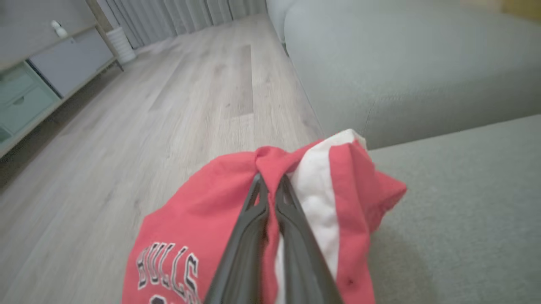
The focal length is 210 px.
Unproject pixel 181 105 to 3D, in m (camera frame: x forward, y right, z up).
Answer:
(1.354, -0.588, 0.367)

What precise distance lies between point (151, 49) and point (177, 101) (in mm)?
2082

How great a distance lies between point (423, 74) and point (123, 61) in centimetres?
318.5

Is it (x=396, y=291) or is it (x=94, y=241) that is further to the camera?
(x=94, y=241)

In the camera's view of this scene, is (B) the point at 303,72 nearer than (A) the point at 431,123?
No

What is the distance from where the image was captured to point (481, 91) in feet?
1.252

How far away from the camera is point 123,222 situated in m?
0.771

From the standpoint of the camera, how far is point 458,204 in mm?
186

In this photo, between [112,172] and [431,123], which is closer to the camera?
[431,123]

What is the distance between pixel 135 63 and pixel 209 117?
2086 millimetres

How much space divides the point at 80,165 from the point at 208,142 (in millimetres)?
775

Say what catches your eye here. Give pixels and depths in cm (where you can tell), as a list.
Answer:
- low cabinet (46,80): 143.1 cm
- garment (198,228)

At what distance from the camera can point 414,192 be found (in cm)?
20.7

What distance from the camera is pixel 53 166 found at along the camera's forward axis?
3.855 feet

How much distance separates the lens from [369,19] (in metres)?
0.636

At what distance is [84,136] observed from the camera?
53.47 inches

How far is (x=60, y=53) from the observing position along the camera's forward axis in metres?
1.565

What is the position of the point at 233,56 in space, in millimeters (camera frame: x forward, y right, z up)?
(1812, -326, 925)
